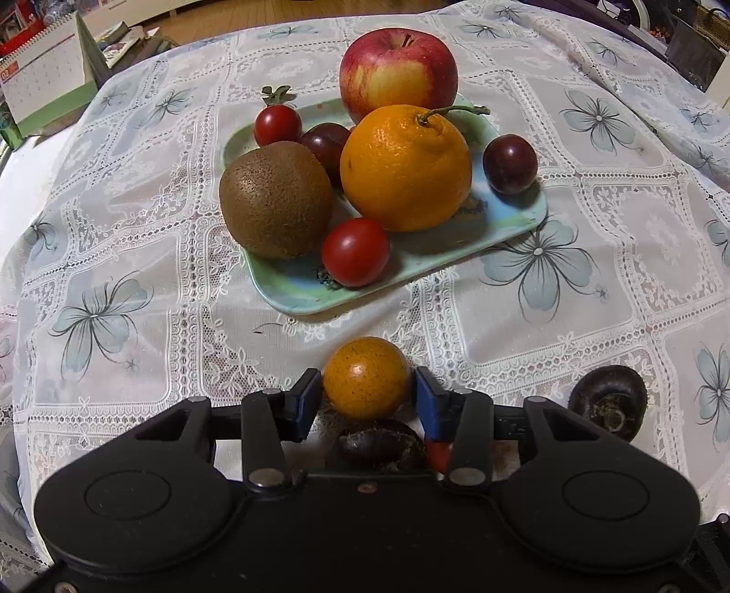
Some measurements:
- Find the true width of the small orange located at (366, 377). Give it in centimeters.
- 4 cm.
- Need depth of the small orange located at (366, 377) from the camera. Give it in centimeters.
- 13 cm.
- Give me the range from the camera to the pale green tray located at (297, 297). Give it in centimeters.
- 17 cm.
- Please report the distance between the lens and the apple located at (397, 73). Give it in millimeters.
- 158 mm.
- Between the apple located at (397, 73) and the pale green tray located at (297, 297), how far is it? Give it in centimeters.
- 14 cm.
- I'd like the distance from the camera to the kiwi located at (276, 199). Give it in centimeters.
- 15 cm.
